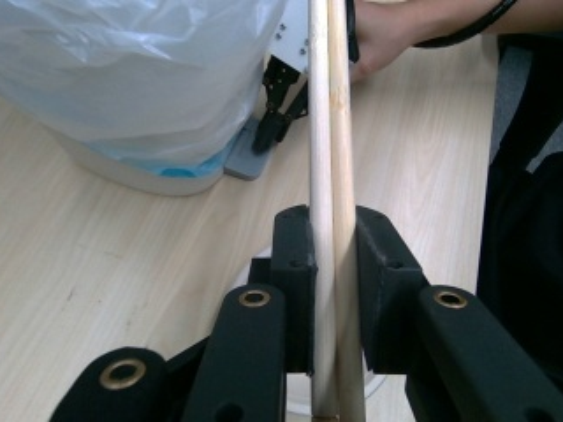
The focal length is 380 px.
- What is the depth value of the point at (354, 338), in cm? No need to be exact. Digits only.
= 9
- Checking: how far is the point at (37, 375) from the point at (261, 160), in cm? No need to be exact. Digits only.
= 26
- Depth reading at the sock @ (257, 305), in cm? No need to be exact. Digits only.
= not visible
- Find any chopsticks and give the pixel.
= (329, 132)
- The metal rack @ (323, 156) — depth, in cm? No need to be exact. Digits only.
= not found
